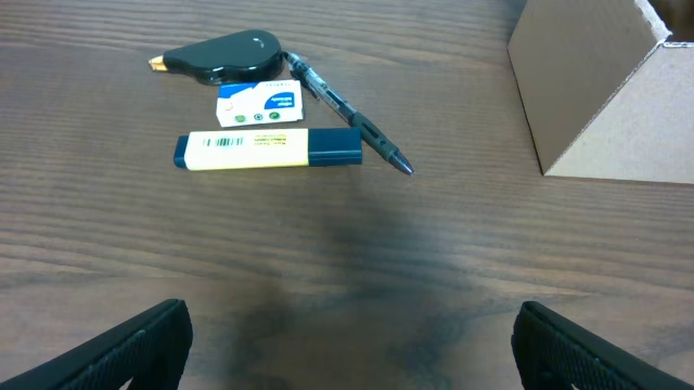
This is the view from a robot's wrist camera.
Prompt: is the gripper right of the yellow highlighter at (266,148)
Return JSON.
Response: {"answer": true}

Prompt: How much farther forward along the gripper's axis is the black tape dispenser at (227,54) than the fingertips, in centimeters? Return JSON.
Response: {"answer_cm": 20.3}

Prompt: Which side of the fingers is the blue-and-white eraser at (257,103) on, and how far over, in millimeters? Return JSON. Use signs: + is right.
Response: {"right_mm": -61}

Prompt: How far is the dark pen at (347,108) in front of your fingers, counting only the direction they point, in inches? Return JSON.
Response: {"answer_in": 6.8}

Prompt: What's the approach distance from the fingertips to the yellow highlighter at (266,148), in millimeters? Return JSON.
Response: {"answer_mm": 135}

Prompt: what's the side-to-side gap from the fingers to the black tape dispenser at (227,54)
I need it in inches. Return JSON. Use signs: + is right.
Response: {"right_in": -3.5}

